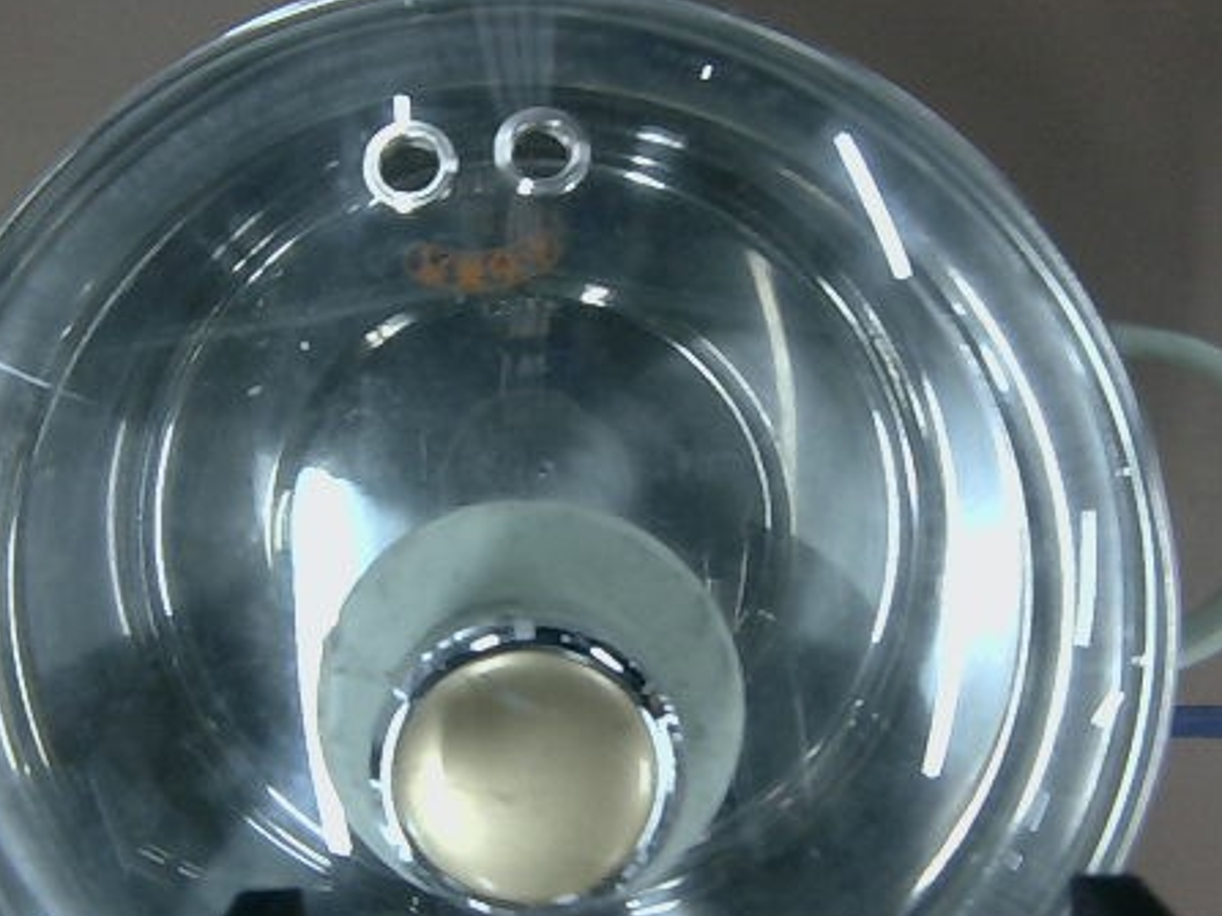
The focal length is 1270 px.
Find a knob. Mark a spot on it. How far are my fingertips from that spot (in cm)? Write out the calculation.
Where the fingertips would meet: at (678, 909), depth ≈ 16.0 cm
Knob: at (528, 775), depth ≈ 17.9 cm
Ahead = object depth - fingertip depth = 17.9 - 16.0 = 1.9 cm
Right of the fingertips ≈ -2.0 cm
Down from the fingertips ≈ -1.2 cm
Total distance = √(ahead² + right² + down²) = √(1.9² + (-2.0)² + (-1.2)²) = 3.0 cm
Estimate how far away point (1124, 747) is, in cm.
24.4
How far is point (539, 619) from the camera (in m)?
0.18
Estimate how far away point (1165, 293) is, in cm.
36.6
